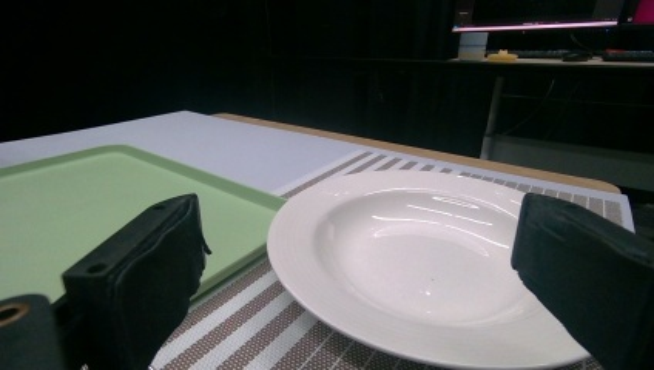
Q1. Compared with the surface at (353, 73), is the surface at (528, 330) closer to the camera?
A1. Yep

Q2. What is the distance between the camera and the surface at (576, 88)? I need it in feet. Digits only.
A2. 4.3

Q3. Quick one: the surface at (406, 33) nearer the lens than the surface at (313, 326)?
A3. Nope

